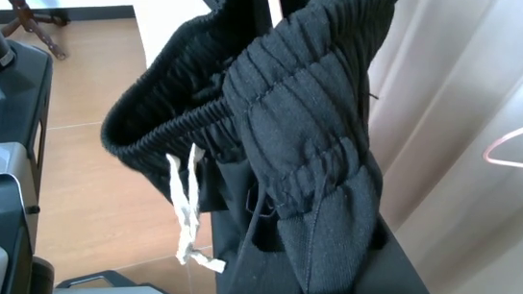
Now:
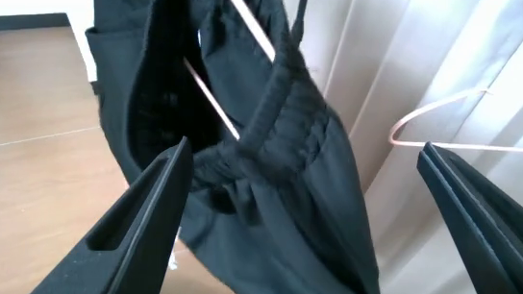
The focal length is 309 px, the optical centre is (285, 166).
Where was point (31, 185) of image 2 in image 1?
[90, 167]
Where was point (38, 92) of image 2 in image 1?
[102, 80]
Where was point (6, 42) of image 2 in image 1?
[78, 32]
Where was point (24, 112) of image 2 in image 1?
[89, 98]
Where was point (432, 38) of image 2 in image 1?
[512, 51]
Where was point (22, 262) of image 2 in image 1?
[79, 238]
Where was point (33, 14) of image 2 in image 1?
[103, 7]
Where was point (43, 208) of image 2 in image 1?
[100, 189]
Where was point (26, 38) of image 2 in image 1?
[95, 29]
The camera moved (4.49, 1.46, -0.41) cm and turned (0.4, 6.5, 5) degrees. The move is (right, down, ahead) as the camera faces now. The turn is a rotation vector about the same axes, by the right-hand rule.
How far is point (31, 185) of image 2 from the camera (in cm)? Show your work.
Same point in image 1: (90, 167)
Lens distortion: too large to triangulate
Depth ≈ 126.5 cm
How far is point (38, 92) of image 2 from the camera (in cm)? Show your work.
Same point in image 1: (102, 80)
Lens distortion: too large to triangulate
Depth ≈ 161.5 cm
